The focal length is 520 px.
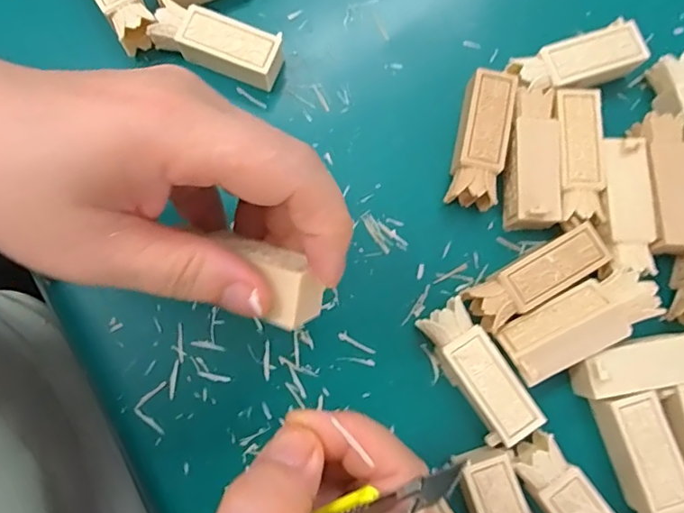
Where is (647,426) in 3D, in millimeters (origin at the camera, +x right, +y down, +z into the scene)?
(124, 69, 218)

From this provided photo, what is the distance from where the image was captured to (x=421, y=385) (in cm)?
23.6

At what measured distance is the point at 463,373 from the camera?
220mm

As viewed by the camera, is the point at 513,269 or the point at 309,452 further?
the point at 513,269

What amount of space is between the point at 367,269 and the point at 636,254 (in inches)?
4.57

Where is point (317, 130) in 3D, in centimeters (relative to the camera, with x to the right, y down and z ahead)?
(-1.2, -6.1, 25.2)

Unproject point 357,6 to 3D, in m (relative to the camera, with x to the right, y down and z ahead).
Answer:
(0.007, -0.127, 0.265)

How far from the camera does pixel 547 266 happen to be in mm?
228

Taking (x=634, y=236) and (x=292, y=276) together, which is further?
(x=634, y=236)

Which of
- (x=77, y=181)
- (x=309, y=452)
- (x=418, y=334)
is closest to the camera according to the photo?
(x=77, y=181)

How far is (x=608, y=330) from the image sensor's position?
21.8 cm

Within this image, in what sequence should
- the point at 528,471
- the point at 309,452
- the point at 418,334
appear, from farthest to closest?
the point at 418,334 → the point at 528,471 → the point at 309,452

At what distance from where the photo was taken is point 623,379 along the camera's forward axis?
0.726 ft

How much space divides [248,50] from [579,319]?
0.18m

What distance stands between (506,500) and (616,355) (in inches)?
2.96

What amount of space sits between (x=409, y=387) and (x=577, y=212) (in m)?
0.11

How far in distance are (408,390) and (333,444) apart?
86 millimetres

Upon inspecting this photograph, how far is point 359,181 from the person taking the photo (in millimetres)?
251

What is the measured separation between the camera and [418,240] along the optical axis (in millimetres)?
247

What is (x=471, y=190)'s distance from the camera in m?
0.23

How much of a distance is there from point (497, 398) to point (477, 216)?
0.08m

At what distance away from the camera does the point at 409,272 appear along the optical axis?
0.802 ft

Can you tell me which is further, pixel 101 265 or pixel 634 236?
pixel 634 236
